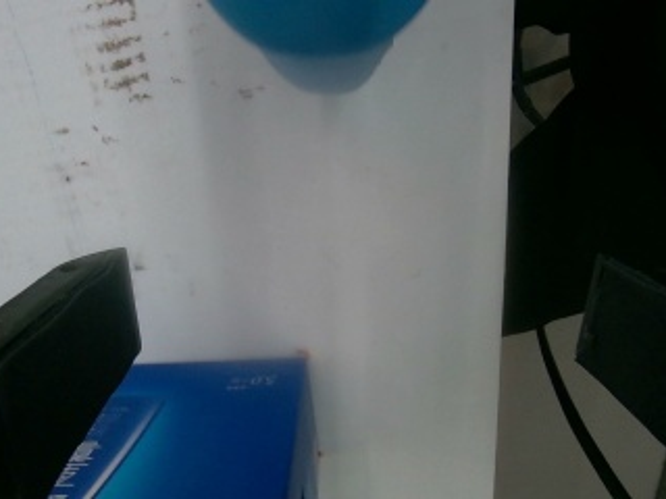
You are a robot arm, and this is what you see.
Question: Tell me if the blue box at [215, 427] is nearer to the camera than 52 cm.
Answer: Yes.

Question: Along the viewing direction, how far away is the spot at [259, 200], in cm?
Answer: The camera is 29.9 cm from the spot at [259, 200].

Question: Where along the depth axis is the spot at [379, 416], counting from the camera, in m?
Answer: Looks like 0.352 m.

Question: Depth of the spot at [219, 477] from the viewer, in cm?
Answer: Estimated at 23.1 cm.

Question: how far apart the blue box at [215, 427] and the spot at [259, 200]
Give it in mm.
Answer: About 145 mm apart.

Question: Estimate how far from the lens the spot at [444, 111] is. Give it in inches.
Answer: It's 11.0 in away.

